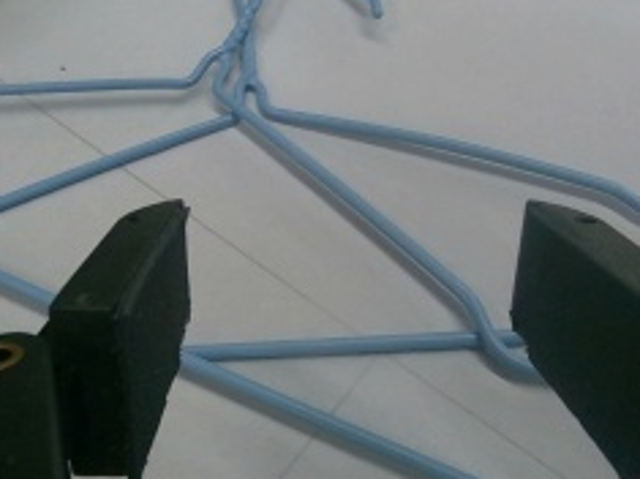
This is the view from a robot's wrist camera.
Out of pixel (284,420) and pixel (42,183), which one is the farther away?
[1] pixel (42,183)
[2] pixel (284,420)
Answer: [1] pixel (42,183)
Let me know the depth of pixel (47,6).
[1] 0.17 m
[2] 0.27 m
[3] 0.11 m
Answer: [2] 0.27 m
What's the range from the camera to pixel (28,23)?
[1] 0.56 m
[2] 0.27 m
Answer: [2] 0.27 m
